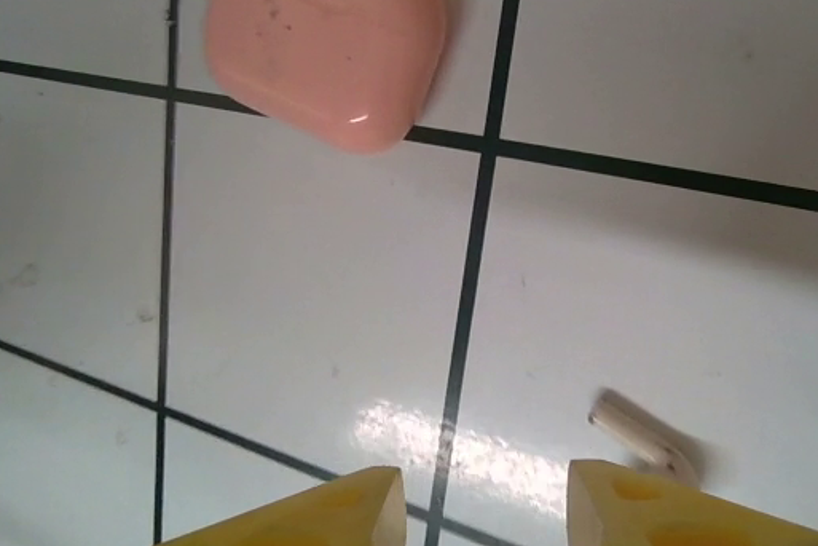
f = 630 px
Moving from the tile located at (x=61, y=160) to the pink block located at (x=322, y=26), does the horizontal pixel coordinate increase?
yes

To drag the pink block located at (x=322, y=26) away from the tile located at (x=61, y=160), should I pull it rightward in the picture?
yes

